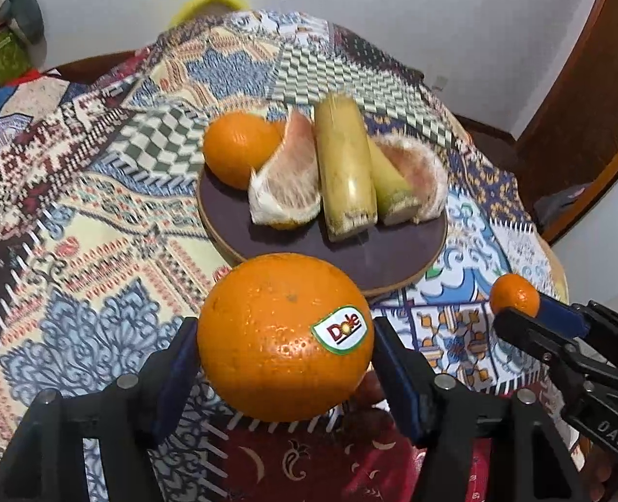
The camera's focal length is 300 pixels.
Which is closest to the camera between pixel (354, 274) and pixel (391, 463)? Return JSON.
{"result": "pixel (391, 463)"}
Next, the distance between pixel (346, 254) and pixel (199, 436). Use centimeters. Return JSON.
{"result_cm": 14.4}
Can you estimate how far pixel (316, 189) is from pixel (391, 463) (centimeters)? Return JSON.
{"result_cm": 18.0}
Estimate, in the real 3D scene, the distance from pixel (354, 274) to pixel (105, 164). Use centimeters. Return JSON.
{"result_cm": 20.0}
